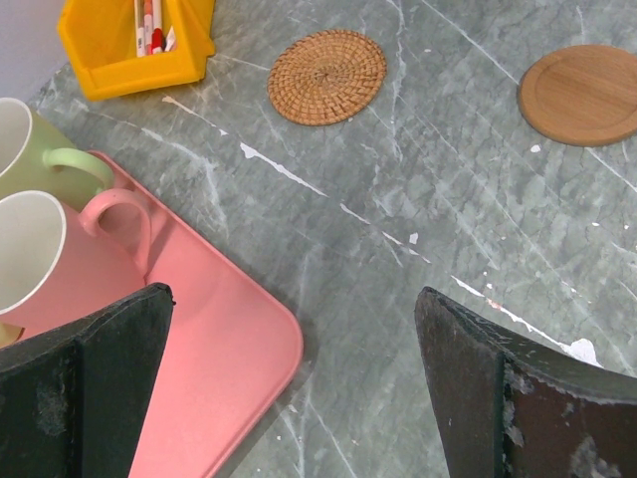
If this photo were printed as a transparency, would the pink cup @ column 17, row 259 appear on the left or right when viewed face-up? left
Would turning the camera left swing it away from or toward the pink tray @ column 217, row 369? toward
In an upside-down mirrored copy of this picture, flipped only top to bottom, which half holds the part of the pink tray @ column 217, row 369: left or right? left
